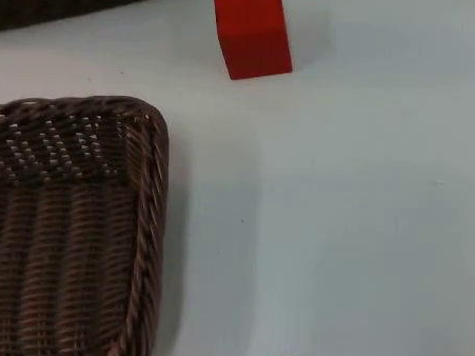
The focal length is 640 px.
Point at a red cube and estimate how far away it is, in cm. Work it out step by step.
Position in the image: (251, 14)
Opposite edges: (218, 35), (285, 25)
Apparent size = √((285 - 218)² + (35 - 25)²) = 68 px
Actual size ≈ 4.9 cm
Depth = focal length × actual size / apparent size = 640 × 4.9 / 68 = 46.1 cm
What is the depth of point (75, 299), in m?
0.414
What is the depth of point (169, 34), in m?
0.528
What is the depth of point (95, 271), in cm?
42.1
